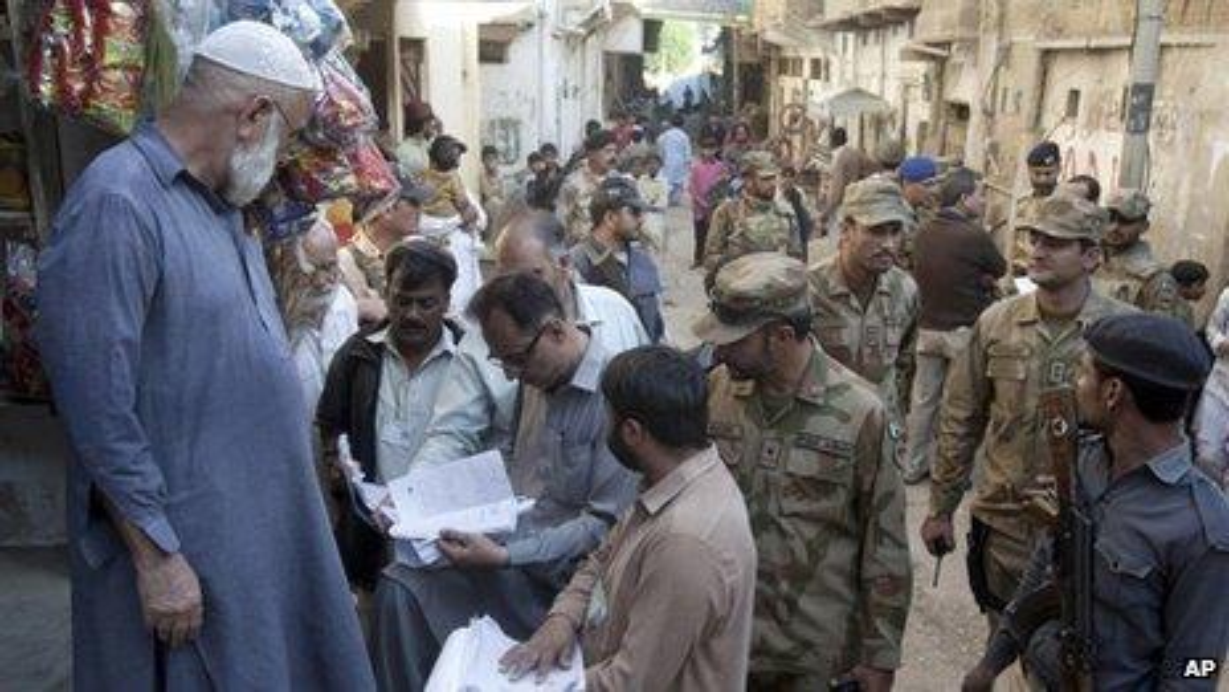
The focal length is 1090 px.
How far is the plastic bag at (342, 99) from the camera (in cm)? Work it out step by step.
Opposite edges: (337, 51), (337, 147)
Real span ≈ 26.2 cm
Apparent span = 147 − 51 = 96 px
Depth = focal length × real span ÷ apparent span = 1090 × 26.2 ÷ 96 = 297.5 cm
